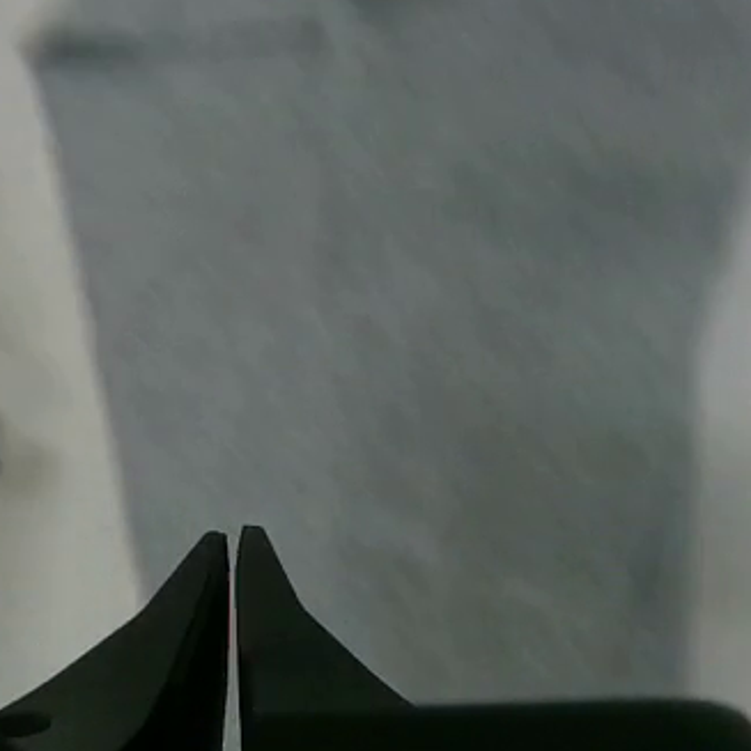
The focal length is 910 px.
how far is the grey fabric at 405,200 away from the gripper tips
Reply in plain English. Around 111 millimetres to the grey fabric at 405,200.
